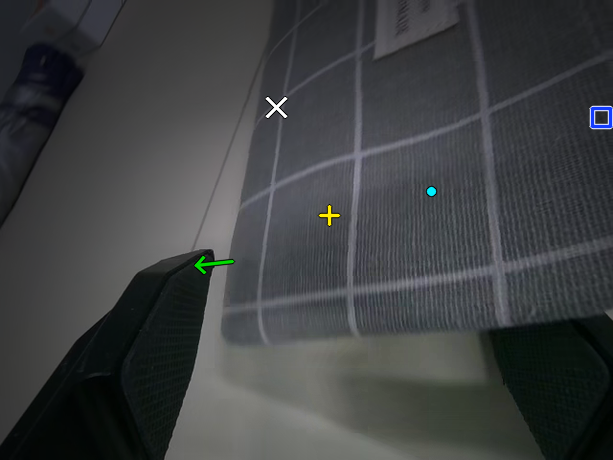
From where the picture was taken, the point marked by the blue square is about 6.5 cm away.
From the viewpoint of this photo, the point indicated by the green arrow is 8.7 cm away.
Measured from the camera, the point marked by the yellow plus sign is 9.8 cm away.
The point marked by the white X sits 14.1 cm from the camera.
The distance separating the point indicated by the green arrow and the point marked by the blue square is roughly 8.4 cm.
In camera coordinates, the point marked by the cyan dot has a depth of 8.1 cm.
